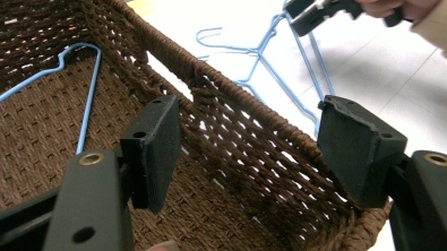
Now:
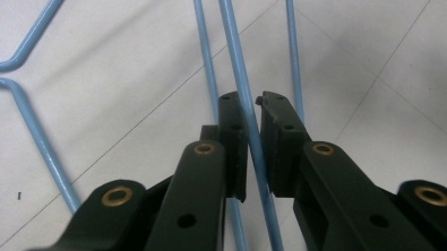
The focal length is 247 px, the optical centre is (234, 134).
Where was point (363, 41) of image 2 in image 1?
[391, 80]
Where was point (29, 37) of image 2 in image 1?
[252, 73]
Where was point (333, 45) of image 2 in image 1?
[375, 81]
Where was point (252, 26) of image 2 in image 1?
[335, 73]
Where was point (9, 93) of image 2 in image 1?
[249, 88]
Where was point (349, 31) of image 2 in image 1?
[382, 76]
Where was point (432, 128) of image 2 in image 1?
[435, 117]
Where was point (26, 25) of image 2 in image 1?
[250, 69]
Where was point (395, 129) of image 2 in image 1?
[413, 115]
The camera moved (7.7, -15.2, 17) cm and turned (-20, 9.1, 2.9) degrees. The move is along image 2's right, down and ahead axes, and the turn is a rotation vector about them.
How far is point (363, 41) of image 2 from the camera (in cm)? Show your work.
In image 1: (391, 80)
Lens distortion: small
Corrected for the turn = (391, 80) rotated by (20, -9.1, -2.9) degrees = (354, -20)
Disparity in y = -20 − 41 = -61 px
Pixels from centre = -20 − 134 = -154 px
Depth = (focal length × move down − pixels from centre × move ahead) / disparity = (247 × (-15.2) − (-154) × 17) / (-61) = (-3754.4 − (-2618)) / (-61) = -1136.4 / (-61) = 18.6 cm
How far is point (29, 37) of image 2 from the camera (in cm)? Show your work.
In image 1: (252, 73)
Lens distortion: small
Corrected for the turn = (252, 73) rotated by (20, -9.1, -2.9) degrees = (206, -32)
Disparity in x = 206 − 29 = 177 px
Pixels from centre = 206 − 234 = -28 px
Depth = (focal length × move right − pixels from centre × move ahead) / disparity = (247 × 7.7 − (-28) × 17) / 177 = (1901.9 − (-476)) / 177 = 2377.9 / 177 = 13.4 cm
